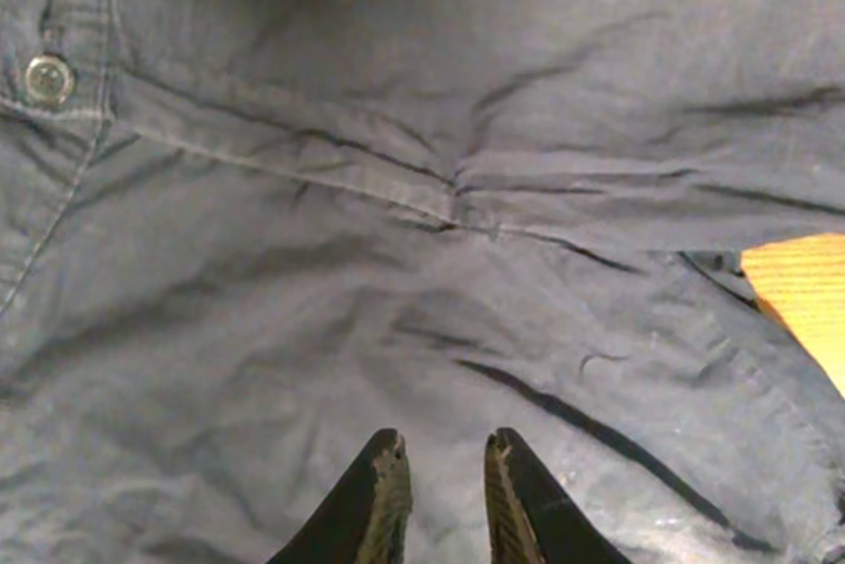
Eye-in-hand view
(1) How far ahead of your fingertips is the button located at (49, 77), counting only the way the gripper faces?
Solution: ~14.5 centimetres
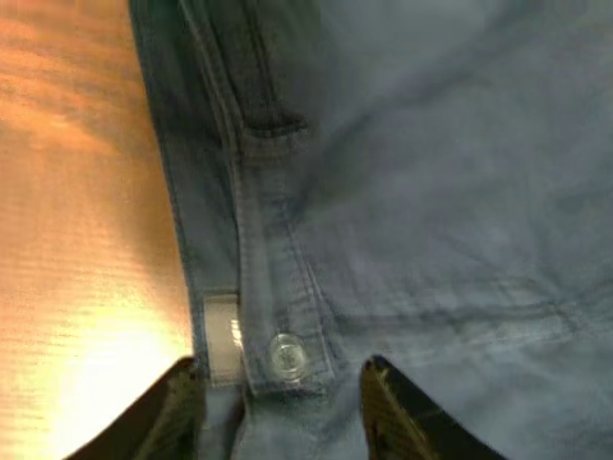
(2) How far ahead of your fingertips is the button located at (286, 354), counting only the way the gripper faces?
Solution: ~7.9 centimetres
